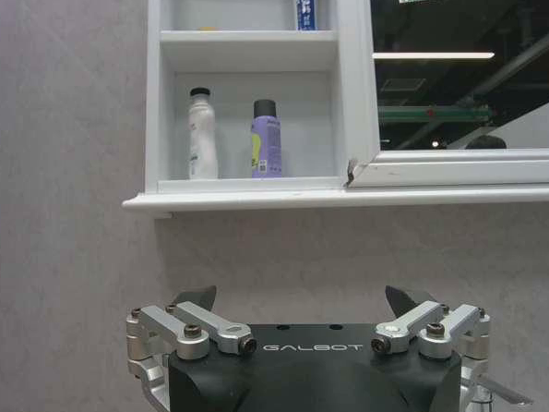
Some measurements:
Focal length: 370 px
**Does the point at x=158, y=139 fall at a range of less than 100 cm from the camera? Yes or no?**
yes

**Is the separation between the point at x=476, y=252 and the camera under 30 cm? Yes or no?**
no

**Along the viewing direction, how far away is the point at x=495, y=51?**
56.2 cm

**Could you estimate how far the point at x=58, y=16 is from the camera?**
64.2 cm

